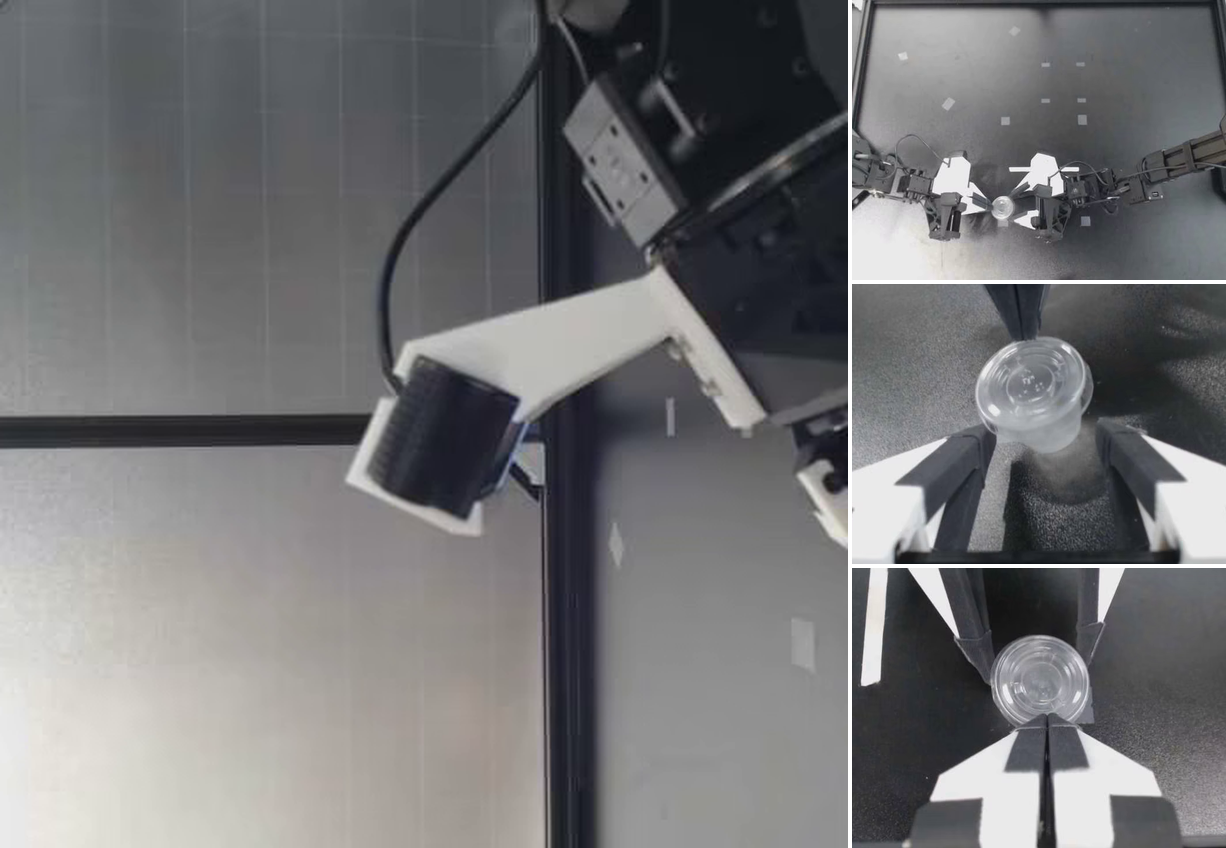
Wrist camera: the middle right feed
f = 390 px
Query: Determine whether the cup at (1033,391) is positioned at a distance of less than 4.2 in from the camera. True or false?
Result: false
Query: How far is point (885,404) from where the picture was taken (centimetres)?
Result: In camera coordinates, point (885,404) has a depth of 21 cm.
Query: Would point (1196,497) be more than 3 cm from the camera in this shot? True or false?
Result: true
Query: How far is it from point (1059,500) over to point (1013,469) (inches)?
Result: The Euclidean distance from point (1059,500) to point (1013,469) measures 1 in.
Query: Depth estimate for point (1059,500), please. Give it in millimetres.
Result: The distance from the camera to point (1059,500) is 156 mm.
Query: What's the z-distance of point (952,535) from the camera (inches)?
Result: Measured from the camera, point (952,535) is 4 in away.
